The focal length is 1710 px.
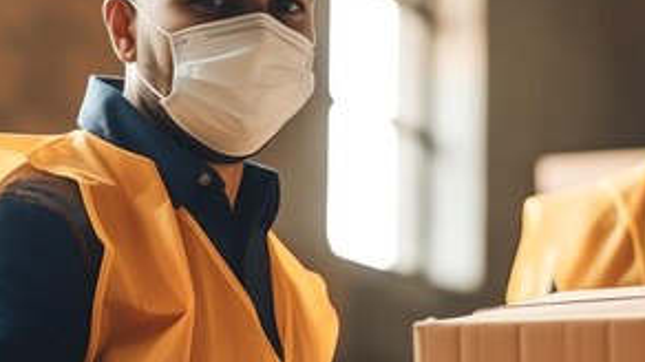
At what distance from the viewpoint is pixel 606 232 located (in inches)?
123

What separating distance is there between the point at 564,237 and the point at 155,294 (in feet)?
4.24

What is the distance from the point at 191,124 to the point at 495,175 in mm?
6323

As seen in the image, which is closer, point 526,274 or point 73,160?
point 73,160

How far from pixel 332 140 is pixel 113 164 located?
541cm

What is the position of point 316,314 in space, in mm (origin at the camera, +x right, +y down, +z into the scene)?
(-8, 190, 2434)

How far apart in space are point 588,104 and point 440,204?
1.75 meters

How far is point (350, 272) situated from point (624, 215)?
443 cm

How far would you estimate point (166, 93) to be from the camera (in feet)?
7.83

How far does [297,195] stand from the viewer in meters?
7.09

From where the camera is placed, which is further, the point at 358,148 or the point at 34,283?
the point at 358,148

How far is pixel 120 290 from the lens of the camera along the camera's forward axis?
1981 mm

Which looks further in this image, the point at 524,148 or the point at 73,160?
the point at 524,148

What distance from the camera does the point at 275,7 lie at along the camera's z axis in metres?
2.39

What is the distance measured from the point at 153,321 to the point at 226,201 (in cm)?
33

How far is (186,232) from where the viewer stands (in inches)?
86.0

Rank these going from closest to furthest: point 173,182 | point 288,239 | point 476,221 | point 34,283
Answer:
point 34,283, point 173,182, point 288,239, point 476,221

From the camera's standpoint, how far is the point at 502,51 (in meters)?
8.76

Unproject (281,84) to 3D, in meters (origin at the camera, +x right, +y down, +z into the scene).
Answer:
(-0.06, -0.14, 2.43)

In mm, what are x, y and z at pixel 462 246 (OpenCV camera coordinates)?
(692, 322, 8413)

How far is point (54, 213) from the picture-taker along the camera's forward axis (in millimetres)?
1968

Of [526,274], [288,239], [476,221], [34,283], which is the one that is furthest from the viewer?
[476,221]

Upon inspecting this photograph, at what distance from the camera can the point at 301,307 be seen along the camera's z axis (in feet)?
7.90
